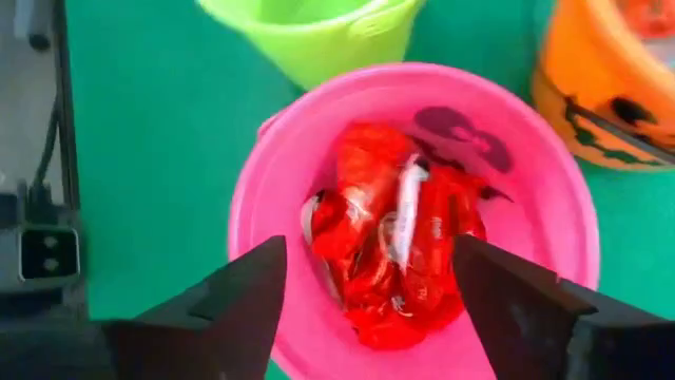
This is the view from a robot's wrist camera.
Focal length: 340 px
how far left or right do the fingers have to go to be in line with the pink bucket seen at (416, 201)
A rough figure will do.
right by 29 millimeters
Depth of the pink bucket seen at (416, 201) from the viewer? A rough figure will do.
192 millimeters
